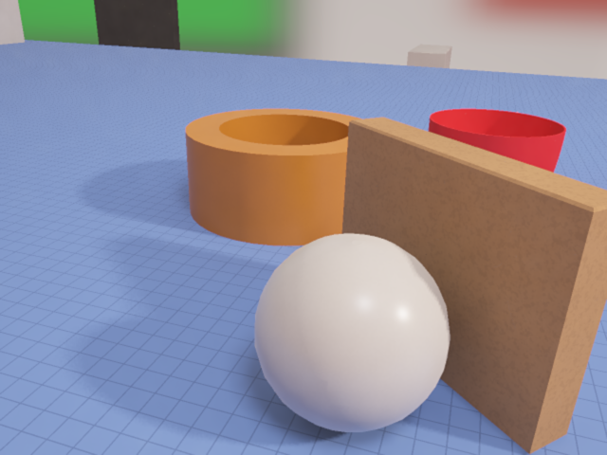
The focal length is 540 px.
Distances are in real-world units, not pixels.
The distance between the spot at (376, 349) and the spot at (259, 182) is 147 millimeters.
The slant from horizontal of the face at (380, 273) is 24 degrees.
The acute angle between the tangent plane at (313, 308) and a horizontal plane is 50 degrees.
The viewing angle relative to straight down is 66 degrees.
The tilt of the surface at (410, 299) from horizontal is 48 degrees.
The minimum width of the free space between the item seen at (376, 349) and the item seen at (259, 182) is 89 millimeters.
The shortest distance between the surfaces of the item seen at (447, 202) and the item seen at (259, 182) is 47 millimeters.
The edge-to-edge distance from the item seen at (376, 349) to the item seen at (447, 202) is 7 millimeters.
